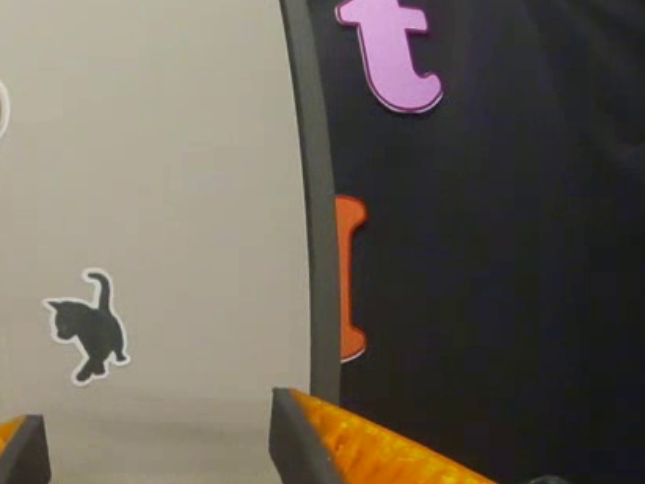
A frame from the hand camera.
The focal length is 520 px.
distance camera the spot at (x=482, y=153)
85.5 centimeters
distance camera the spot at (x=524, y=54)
89.3 centimeters
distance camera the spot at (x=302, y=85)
29.1 centimeters
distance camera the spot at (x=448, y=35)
85.3 centimeters
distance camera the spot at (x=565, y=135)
90.0 centimeters
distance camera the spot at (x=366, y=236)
80.3 centimeters
